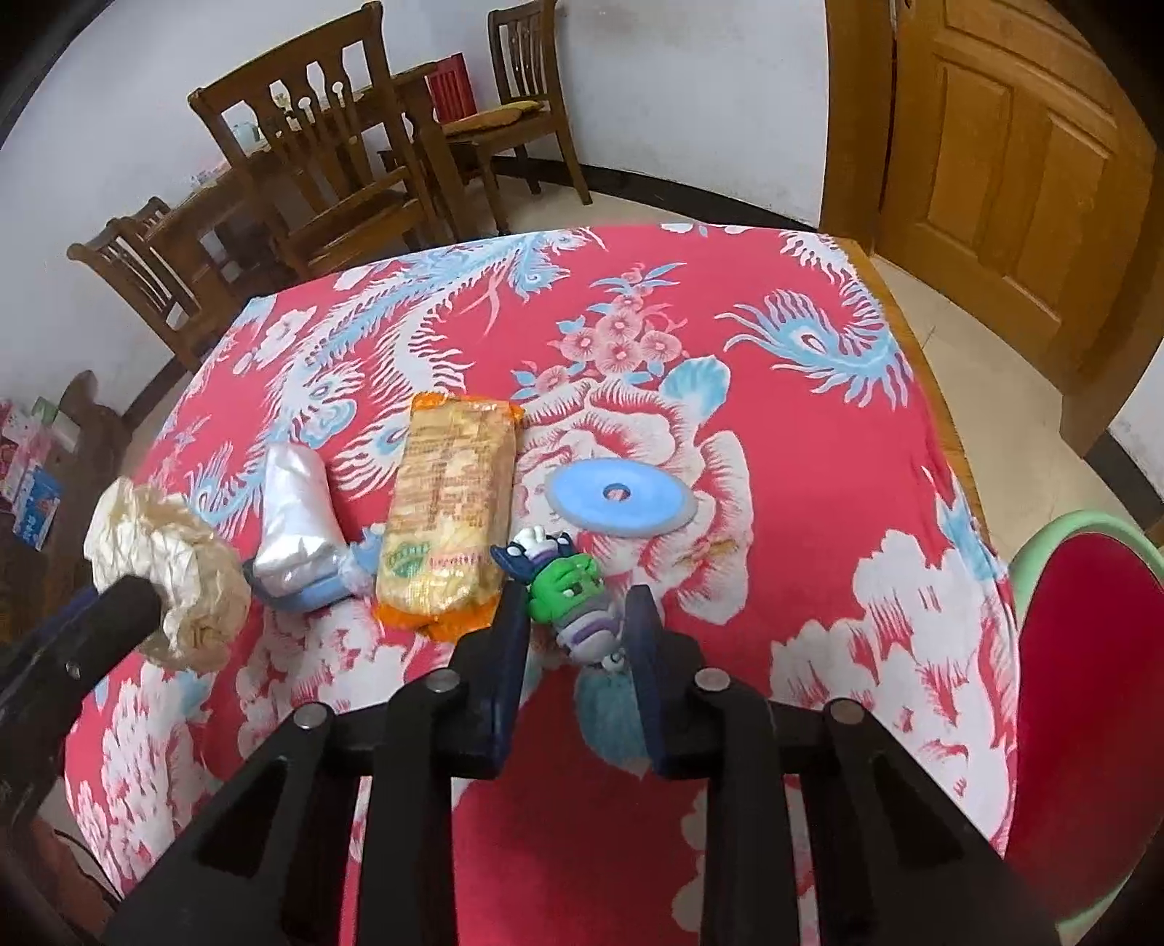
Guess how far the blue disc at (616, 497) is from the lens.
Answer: Approx. 157 mm.
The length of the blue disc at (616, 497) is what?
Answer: Approx. 54 mm.
